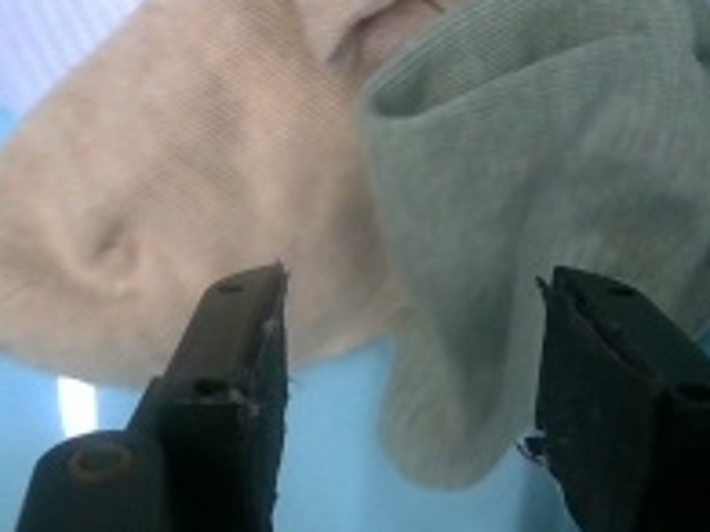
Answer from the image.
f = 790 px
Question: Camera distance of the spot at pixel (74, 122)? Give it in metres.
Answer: approximately 0.127 metres

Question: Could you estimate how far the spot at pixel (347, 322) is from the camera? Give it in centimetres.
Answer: approximately 14.8 centimetres

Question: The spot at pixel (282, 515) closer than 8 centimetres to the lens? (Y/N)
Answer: N

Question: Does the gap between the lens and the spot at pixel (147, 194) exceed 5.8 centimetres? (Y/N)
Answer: Y

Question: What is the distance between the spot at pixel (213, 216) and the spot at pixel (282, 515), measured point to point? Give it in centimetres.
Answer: approximately 8.2 centimetres

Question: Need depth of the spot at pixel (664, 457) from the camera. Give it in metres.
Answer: approximately 0.073 metres

